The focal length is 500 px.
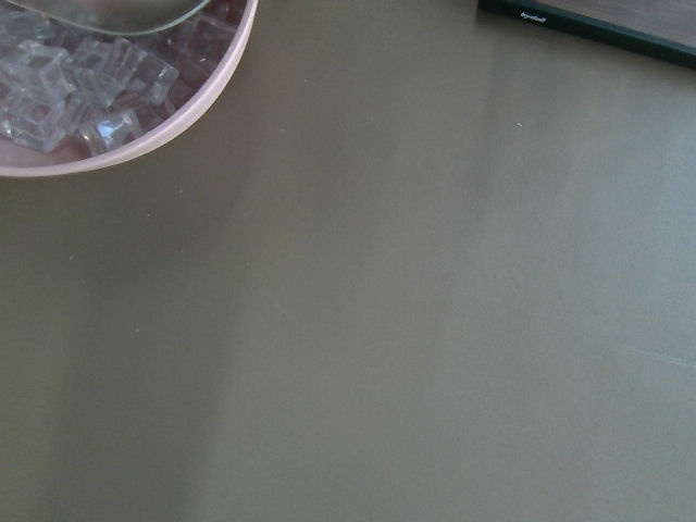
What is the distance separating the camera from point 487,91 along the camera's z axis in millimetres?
310

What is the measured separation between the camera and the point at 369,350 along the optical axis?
1.018 feet

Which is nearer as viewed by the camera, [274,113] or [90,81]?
[90,81]

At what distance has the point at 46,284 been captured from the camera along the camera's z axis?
0.972 ft

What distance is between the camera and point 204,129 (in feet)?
0.982

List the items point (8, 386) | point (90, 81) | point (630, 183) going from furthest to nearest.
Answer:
point (630, 183), point (8, 386), point (90, 81)

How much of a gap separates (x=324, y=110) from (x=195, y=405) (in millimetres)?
195

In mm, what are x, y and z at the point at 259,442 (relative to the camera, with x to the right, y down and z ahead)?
(-55, 112, 307)

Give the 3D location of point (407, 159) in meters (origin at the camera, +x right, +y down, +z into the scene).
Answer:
(0.035, -0.061, 0.308)

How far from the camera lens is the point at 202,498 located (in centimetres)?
30.6

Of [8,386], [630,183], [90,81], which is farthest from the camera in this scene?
[630,183]

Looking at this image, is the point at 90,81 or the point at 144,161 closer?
the point at 90,81

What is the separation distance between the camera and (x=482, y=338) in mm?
315

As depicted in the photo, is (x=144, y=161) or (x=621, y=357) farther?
(x=621, y=357)

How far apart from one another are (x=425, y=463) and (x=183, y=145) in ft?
0.804

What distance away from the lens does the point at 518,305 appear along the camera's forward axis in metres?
0.316

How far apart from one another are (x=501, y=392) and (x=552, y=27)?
22.9 cm

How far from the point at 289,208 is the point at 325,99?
0.069 m

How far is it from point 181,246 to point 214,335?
0.188ft

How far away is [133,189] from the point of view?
298 mm

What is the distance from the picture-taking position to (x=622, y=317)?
1.052 ft

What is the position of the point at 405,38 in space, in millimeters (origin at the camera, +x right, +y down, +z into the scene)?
(34, -134, 306)

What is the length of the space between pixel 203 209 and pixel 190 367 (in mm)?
95
